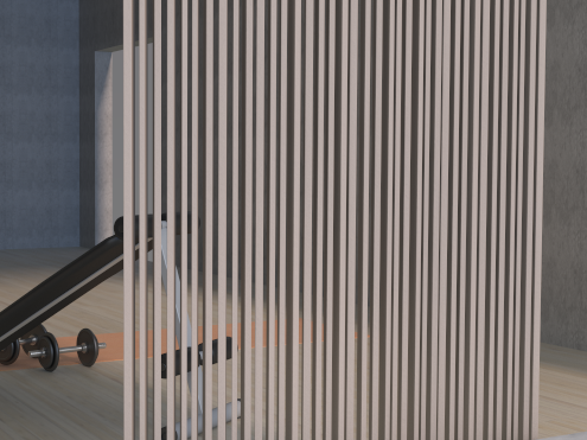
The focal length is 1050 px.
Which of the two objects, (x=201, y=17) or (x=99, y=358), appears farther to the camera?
(x=201, y=17)

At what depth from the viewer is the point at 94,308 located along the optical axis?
654cm

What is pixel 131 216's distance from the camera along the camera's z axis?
2029 millimetres

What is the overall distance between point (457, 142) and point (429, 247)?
25 cm

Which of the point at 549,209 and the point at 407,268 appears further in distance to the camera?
the point at 549,209

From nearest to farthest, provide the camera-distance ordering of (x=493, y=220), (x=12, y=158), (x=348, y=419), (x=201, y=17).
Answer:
(x=348, y=419)
(x=493, y=220)
(x=201, y=17)
(x=12, y=158)

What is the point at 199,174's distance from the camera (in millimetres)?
8777

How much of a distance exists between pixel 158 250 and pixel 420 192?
66 cm

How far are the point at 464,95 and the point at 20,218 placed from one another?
900 cm

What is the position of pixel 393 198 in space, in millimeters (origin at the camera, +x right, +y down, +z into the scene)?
(222, -48, 2387)

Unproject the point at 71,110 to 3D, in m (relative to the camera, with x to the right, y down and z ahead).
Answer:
(-2.37, -1.17, 11.09)

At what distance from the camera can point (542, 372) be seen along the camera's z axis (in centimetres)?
476

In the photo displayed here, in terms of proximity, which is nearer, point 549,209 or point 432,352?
point 432,352

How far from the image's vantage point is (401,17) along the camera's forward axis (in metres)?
2.35

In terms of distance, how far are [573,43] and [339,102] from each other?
11.0 ft

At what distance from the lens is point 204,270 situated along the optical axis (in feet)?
7.05

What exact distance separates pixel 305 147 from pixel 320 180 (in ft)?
0.26

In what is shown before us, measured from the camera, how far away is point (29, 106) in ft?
35.5

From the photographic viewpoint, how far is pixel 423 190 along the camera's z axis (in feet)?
7.94

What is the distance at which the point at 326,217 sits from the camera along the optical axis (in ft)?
7.53

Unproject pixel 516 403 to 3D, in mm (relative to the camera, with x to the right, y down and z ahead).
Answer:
(537, 445, 2599)

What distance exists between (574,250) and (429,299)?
3.09 metres

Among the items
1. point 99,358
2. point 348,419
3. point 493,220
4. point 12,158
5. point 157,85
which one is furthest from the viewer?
point 12,158
